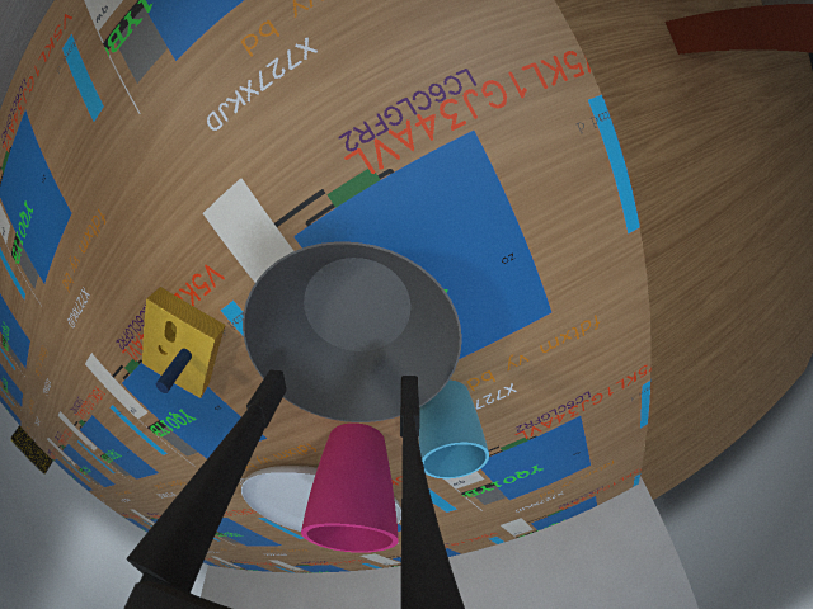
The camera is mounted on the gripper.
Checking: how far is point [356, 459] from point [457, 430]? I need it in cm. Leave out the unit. 9.8
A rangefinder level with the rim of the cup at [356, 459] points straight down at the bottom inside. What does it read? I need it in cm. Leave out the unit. 11.0
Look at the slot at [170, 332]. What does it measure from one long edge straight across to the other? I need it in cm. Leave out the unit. 1.2
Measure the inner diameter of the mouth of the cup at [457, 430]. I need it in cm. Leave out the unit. 4.8
